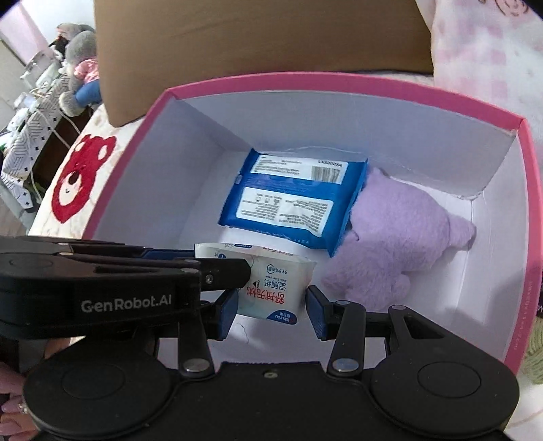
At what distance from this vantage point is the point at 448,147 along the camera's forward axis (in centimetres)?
13.3

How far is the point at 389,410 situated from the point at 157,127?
0.252 meters

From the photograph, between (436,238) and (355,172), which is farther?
(355,172)

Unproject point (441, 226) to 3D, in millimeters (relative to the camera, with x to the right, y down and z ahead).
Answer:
(119, -6, 147)

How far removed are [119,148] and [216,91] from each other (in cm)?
31.3

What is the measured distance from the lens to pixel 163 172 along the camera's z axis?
9.04 inches

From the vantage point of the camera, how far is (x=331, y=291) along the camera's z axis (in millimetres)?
178

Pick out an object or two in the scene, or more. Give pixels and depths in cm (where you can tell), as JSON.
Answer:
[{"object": "stuffed toy", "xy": [80, 68]}, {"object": "brown cardboard box", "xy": [258, 37], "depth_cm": 22.3}, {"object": "blue pack", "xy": [295, 200], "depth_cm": 20.5}, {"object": "plush toy", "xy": [400, 237], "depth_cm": 15.5}]

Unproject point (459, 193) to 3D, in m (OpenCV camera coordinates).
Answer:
(0.155, -0.034, 0.164)

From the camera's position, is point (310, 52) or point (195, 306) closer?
point (195, 306)

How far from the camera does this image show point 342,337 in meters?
0.072

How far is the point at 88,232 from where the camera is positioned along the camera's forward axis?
17.7 centimetres

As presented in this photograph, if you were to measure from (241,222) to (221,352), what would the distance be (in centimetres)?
11.9

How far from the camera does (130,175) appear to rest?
0.199m

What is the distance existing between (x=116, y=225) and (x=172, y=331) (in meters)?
0.164

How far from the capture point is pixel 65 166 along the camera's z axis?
1.524ft

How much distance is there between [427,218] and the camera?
15.0 cm

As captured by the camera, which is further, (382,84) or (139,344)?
(382,84)
